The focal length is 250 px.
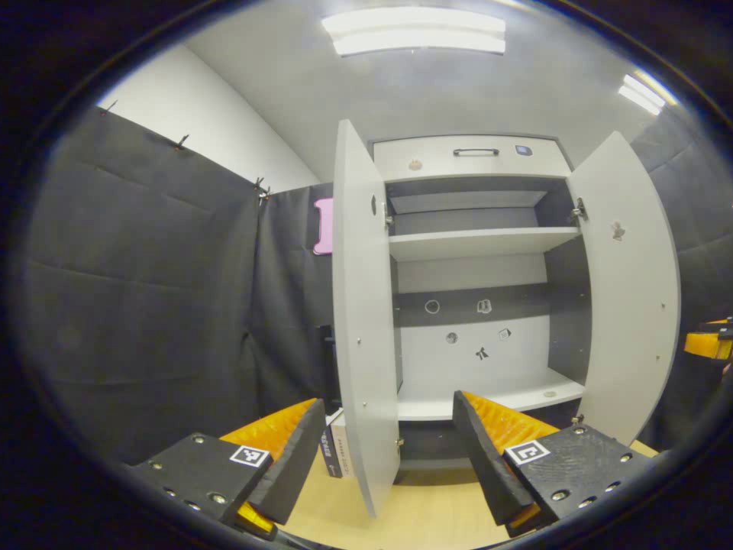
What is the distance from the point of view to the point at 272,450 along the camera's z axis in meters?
0.079

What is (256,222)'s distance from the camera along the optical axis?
1085mm

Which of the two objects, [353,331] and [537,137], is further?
[537,137]

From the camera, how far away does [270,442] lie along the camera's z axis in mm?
86

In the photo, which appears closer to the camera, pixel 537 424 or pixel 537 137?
pixel 537 424

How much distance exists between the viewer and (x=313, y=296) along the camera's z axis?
92.6cm

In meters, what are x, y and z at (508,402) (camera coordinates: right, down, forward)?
(0.382, 0.400, 0.502)

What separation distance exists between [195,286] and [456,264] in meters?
1.015

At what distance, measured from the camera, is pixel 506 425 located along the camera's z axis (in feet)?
0.280

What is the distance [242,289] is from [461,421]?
1043 mm

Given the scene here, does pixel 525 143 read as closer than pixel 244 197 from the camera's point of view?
Yes

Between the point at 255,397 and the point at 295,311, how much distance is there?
1.586ft

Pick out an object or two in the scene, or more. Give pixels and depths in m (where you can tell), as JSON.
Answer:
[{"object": "bottom shelf", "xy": [494, 397]}, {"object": "shoe cabinet", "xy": [471, 160], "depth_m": 0.534}, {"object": "light wooden floor", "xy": [425, 519]}]

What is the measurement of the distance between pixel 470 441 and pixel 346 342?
0.636 ft

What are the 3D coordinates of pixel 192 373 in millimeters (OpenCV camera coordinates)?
(-701, 429, 706)

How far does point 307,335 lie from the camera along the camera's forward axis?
35.50 inches

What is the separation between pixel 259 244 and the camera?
40.78 inches

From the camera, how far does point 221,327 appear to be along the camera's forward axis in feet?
2.918
